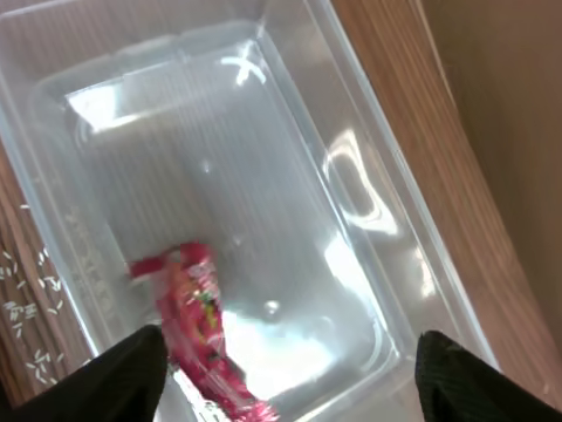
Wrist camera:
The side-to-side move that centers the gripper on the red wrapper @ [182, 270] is 65 mm to the left.
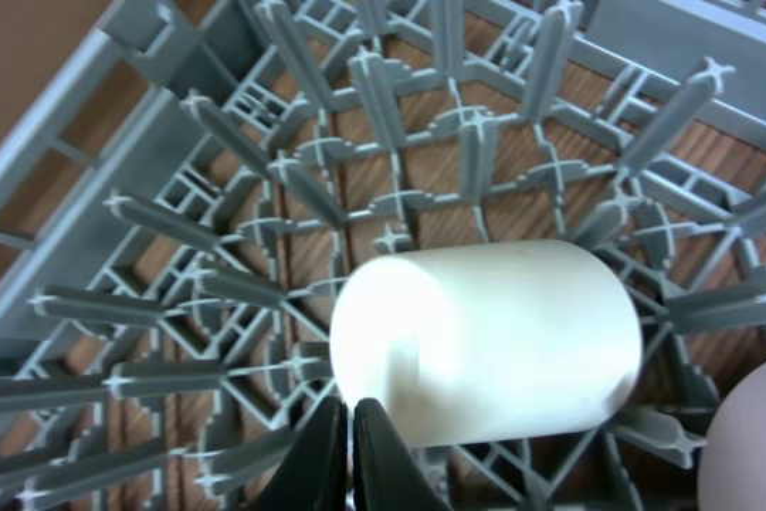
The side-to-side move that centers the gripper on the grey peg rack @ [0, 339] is 195 mm to the left.
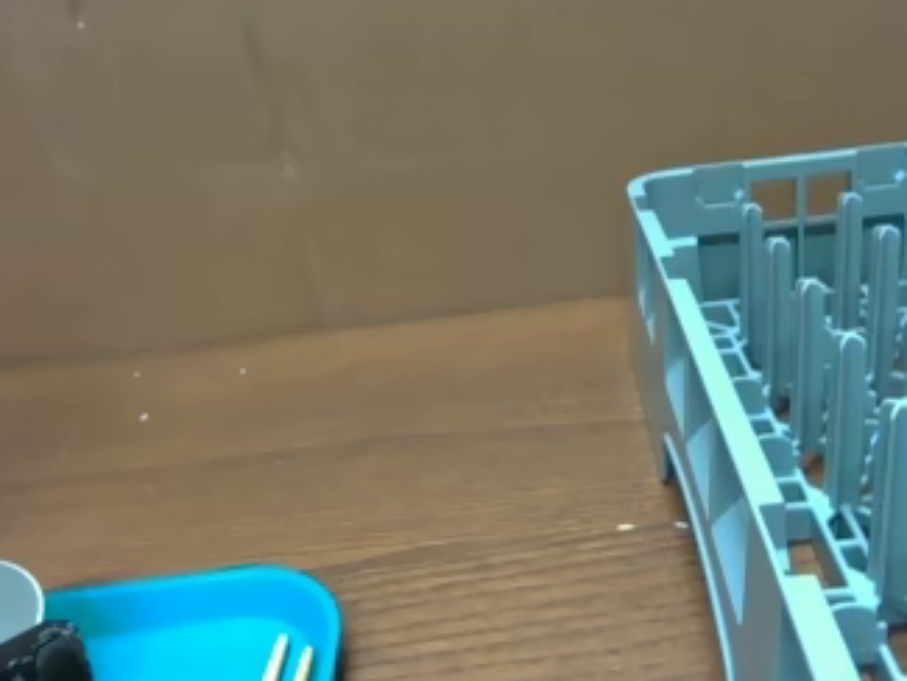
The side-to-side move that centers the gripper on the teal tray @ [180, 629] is 145 mm to the left.
